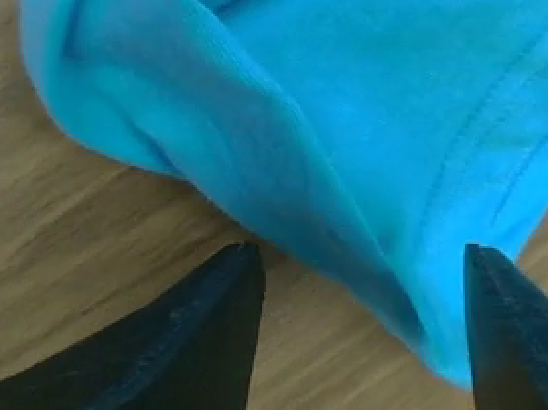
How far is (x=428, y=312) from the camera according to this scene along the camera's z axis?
0.166 metres

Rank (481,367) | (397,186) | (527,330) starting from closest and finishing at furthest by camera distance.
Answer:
(527,330) < (481,367) < (397,186)

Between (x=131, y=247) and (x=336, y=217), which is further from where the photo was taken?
(x=131, y=247)

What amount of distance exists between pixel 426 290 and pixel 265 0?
0.254ft

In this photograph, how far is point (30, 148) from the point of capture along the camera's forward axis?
0.467 ft

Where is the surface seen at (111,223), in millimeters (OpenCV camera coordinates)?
(-30, 3, 153)

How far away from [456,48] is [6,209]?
8.5 cm

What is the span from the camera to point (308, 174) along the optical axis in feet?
0.406

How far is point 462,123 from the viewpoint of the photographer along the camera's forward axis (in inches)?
5.77

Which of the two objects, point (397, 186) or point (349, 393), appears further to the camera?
point (349, 393)

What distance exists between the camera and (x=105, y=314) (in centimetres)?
16.1

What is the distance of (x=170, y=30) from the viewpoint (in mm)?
108

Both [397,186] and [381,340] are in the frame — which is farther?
[381,340]

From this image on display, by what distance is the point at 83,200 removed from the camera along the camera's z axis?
0.490 feet

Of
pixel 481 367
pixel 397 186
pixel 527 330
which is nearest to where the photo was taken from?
pixel 527 330

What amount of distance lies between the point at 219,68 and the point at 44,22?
0.082 feet

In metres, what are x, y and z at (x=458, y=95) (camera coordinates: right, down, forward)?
(0.035, -0.021, 0.141)

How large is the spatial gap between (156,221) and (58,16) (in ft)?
0.175

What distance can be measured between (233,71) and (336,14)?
0.080 ft

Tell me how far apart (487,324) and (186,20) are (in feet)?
0.201

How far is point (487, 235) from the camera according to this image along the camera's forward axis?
17.0cm

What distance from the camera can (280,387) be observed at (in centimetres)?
18.1

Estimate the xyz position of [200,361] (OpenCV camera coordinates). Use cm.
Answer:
(-1.0, 2.1, 10.8)
